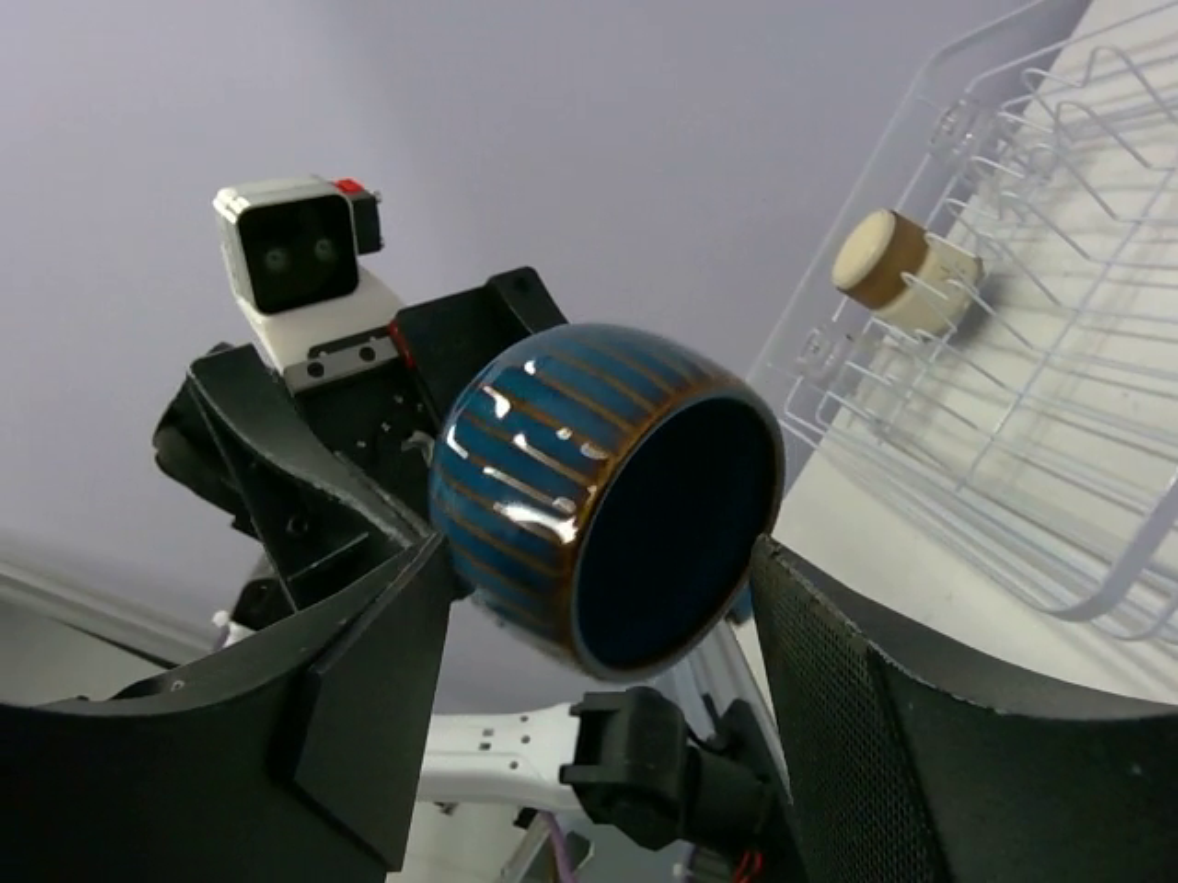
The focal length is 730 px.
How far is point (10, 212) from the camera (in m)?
0.617
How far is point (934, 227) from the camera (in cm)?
65.9
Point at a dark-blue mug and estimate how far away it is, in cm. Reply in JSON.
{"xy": [608, 473], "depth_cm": 13.6}
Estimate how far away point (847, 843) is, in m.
0.093
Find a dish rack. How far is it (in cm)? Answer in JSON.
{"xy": [1016, 433], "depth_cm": 45.8}
